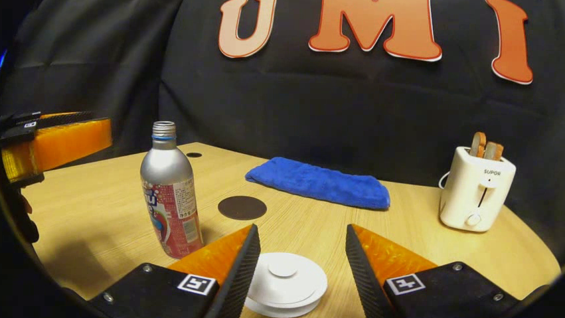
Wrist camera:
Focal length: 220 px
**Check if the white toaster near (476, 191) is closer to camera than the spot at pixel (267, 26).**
yep

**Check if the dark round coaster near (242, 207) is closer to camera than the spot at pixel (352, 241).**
nope

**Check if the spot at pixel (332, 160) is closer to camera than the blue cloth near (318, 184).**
nope

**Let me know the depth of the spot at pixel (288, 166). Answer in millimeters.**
714 mm

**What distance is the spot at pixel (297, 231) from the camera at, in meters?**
0.391 m

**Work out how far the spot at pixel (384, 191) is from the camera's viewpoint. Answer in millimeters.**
529 mm

